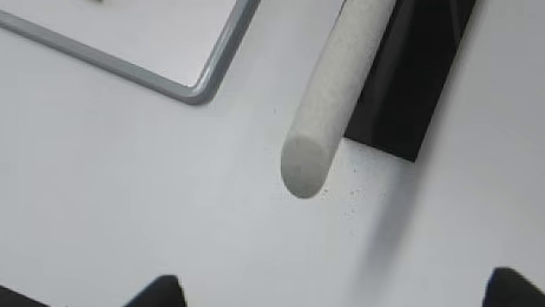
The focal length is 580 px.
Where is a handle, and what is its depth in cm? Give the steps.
Location: (340, 74)
Edge pixels: (322, 52), (368, 71)
Apparent span = √((368 − 322)² + (71 − 52)²) = 50 px
Actual span ≈ 1.9 cm
Depth = focal length × actual span / apparent span = 580 × 1.9 / 50 = 22.0 cm
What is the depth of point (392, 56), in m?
0.29
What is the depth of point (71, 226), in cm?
35.7
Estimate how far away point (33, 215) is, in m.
0.36
